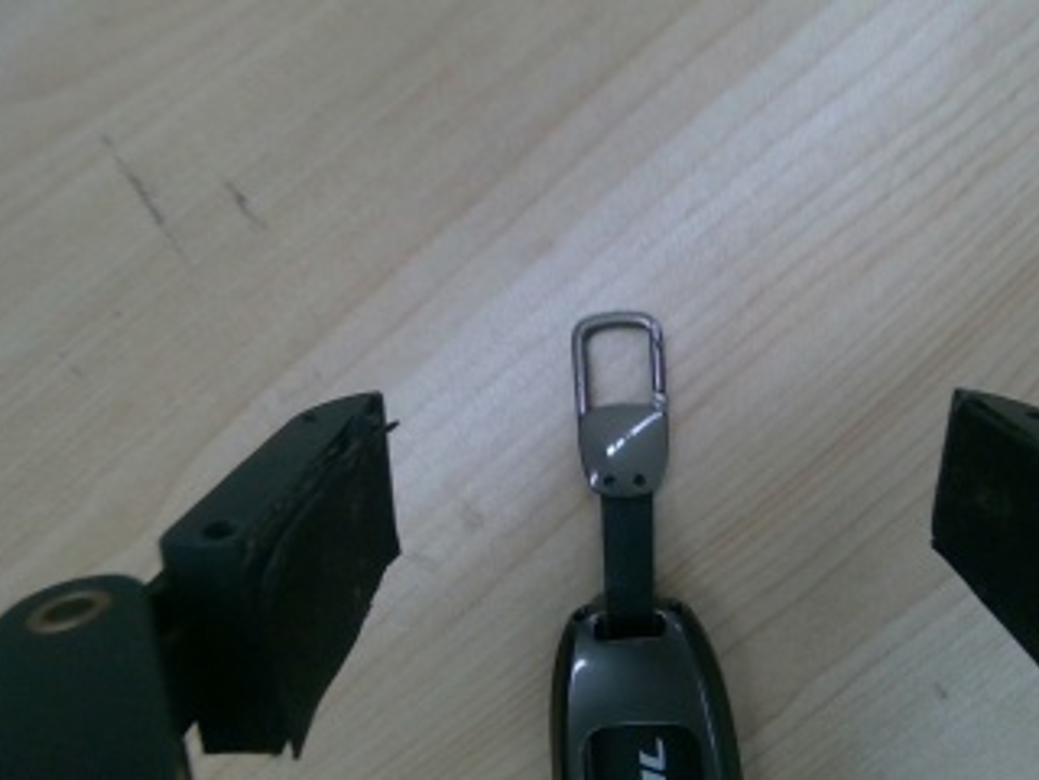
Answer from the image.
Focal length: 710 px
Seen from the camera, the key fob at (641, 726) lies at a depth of 0.15 m.
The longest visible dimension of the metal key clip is 0.04 m.
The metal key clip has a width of 0.02 m.
